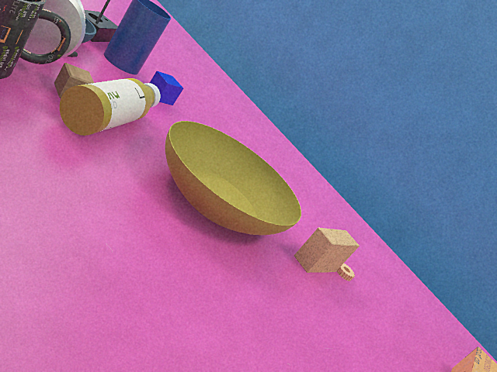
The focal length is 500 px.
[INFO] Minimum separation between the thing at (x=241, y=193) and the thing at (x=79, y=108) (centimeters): 4.2cm
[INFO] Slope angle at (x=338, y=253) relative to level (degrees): 90°
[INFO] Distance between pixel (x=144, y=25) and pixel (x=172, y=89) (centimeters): 9.2cm
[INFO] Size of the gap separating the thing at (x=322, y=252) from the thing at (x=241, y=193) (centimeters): 2.3cm
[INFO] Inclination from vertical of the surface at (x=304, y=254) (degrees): 0°
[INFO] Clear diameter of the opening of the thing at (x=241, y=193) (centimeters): 16.9cm
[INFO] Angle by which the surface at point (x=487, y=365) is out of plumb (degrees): 90°
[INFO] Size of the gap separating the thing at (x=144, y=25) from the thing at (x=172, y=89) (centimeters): 3.4cm
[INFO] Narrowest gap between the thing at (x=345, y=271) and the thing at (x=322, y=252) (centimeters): 0.4cm
